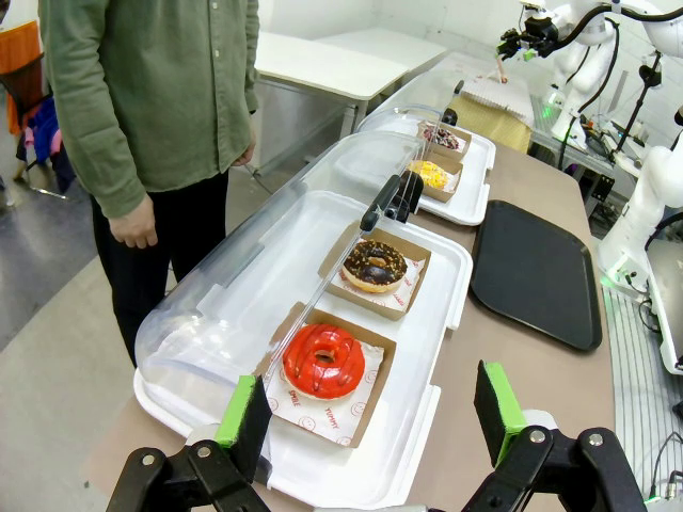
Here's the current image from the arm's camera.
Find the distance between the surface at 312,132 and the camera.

Looks like 263.6 cm.

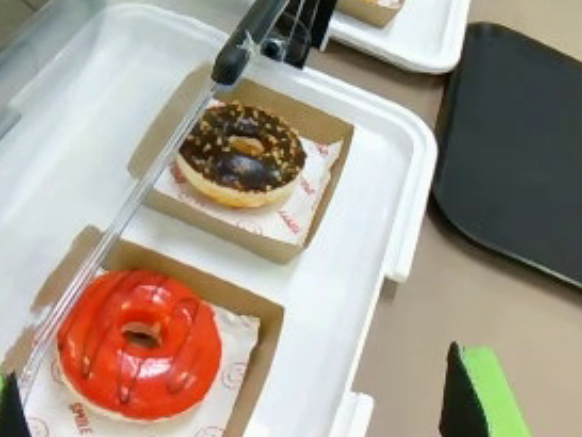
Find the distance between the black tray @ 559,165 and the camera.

Looks like 69.1 cm.

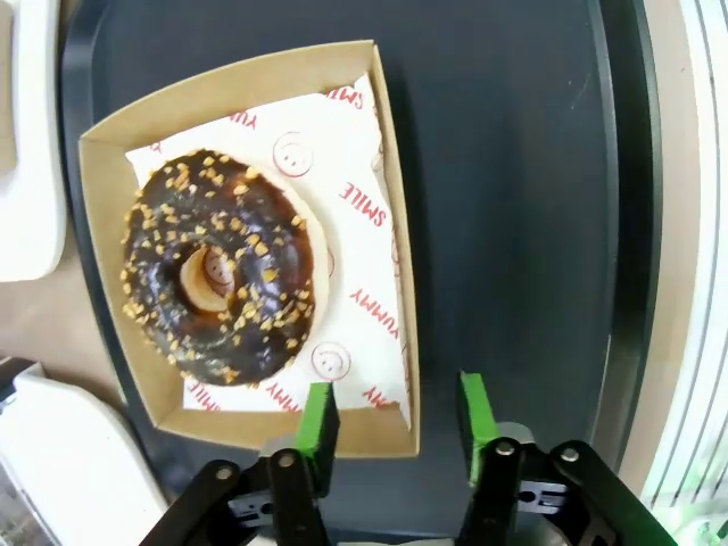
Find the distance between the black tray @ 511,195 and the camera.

Looks like 14.3 cm.

